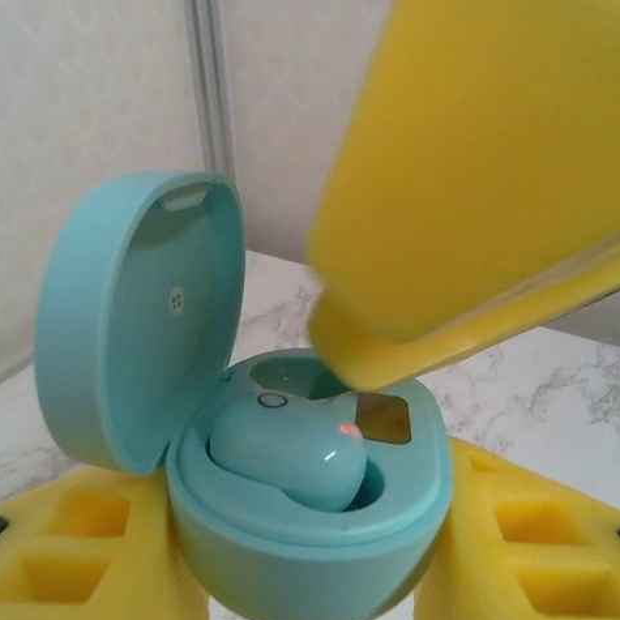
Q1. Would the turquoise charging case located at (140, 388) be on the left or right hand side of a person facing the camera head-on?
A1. right

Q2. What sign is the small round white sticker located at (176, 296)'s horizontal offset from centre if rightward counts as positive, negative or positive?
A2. negative

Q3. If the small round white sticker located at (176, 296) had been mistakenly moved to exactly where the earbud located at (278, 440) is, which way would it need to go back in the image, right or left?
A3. left

